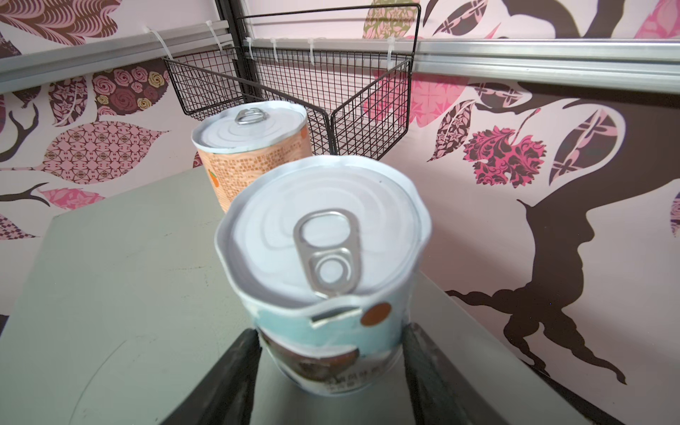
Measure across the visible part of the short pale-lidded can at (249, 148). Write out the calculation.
Real size ≈ 6.7 cm
Endpoints: (205, 169), (306, 122)
Apparent size = √((306 - 205)² + (169 - 122)²) = 111 px
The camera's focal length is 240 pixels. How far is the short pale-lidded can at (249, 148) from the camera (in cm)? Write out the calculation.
Depth = focal length × real size / apparent size = 240 × 6.7 / 111 = 14.5 cm
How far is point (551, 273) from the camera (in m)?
0.330
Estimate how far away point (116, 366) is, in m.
0.112
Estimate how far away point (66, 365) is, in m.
0.114
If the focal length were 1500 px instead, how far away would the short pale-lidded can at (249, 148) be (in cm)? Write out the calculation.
Depth = focal length × real size / apparent size = 1500 × 6.7 / 111 = 90.5 cm
